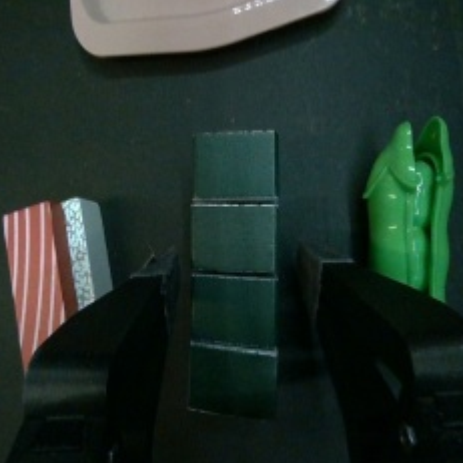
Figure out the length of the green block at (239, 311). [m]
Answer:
0.032 m
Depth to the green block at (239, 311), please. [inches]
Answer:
4.8 in
